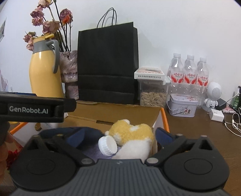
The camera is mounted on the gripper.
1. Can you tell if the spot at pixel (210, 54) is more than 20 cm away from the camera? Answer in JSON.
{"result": true}
